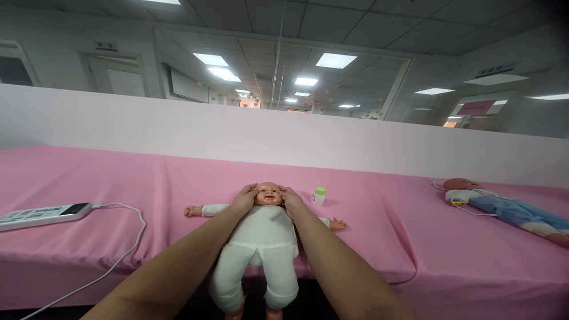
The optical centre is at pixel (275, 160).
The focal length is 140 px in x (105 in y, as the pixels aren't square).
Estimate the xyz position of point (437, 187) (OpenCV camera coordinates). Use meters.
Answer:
(1.111, 0.250, 0.972)

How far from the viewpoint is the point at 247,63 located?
104.29 inches

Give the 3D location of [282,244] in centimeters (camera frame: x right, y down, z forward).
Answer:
(1.7, 25.0, 31.5)

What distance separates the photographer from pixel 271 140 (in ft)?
4.133

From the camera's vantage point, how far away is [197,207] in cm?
46.0

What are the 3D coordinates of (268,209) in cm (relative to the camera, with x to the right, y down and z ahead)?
(-2.0, 20.0, 43.3)

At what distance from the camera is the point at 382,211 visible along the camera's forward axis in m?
0.565

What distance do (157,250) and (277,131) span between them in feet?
3.710

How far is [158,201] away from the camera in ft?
1.661

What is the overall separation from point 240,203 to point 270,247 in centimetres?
15.5

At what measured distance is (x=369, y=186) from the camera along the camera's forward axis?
81.6cm

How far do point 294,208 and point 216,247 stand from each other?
21.8cm

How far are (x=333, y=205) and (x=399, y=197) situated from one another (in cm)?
42.5

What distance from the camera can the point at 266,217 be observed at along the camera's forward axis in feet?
1.272

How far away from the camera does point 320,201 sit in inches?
22.10

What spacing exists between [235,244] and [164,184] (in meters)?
0.511

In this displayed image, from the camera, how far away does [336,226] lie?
0.433 m
